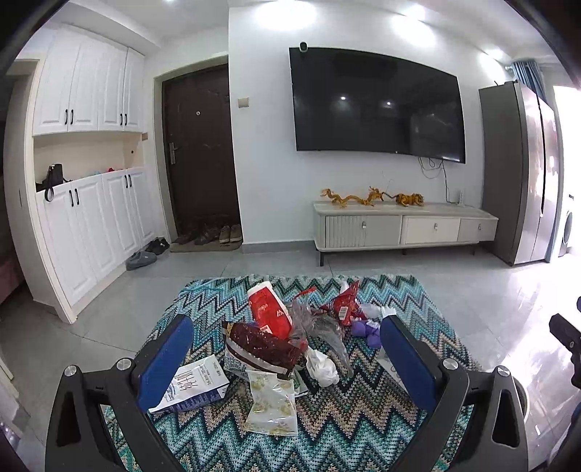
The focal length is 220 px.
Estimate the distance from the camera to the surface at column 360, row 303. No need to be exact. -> 43 cm.
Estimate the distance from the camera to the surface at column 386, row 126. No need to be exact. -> 136 cm.
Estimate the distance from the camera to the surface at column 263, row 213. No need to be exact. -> 175 cm.
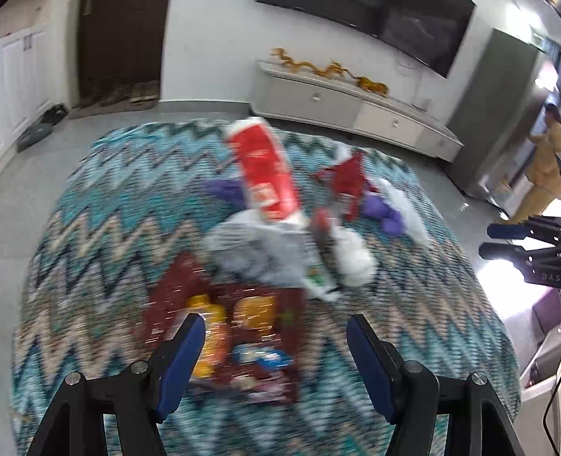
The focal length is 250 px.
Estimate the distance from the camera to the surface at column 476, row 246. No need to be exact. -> 126 cm.
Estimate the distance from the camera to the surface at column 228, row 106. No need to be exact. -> 147 cm.
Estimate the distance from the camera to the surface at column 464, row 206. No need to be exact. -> 158 cm.
